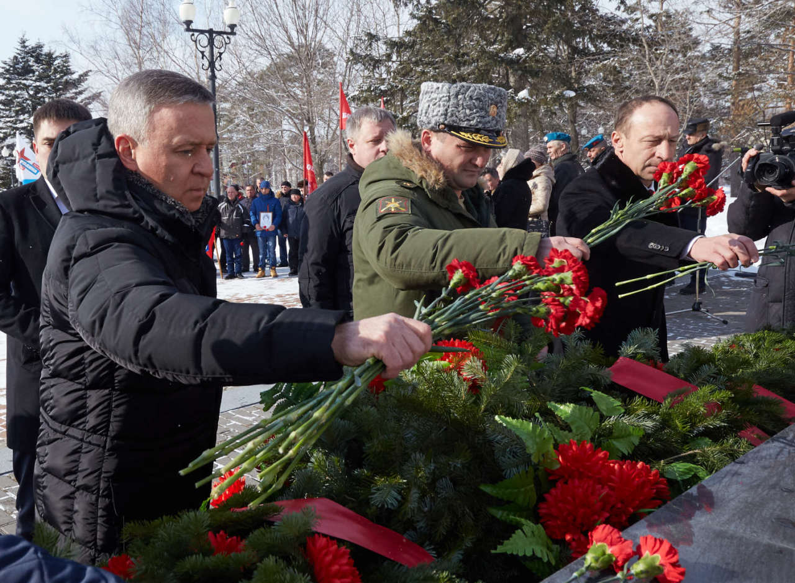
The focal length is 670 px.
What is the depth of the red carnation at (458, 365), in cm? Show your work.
Edges: (437, 343), (481, 385)
True span ≈ 16.8 cm
Span in pixels = √((481 − 437)² + (385 − 343)²) = 61 px
Distance from the camera = focal length × true span ÷ span in pixels = 670 × 16.8 ÷ 61 = 184.5 cm
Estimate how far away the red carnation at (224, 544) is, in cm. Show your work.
Edges: (210, 543), (244, 542)
True span ≈ 5.8 cm
Span in pixels = √((244 − 210)² + (543 − 542)²) = 34 px
Distance from the camera = focal length × true span ÷ span in pixels = 670 × 5.8 ÷ 34 = 114.3 cm
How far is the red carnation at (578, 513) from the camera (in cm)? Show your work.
Edges: (593, 480), (555, 539)
True span ≈ 13.7 cm
Span in pixels = √((593 − 555)² + (539 − 480)²) = 70 px
Distance from the camera = focal length × true span ÷ span in pixels = 670 × 13.7 ÷ 70 = 131.1 cm
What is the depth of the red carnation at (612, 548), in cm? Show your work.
Edges: (585, 554), (634, 554)
True span ≈ 7.6 cm
Span in pixels = 634 − 585 = 49 px
Distance from the camera = focal length × true span ÷ span in pixels = 670 × 7.6 ÷ 49 = 103.9 cm
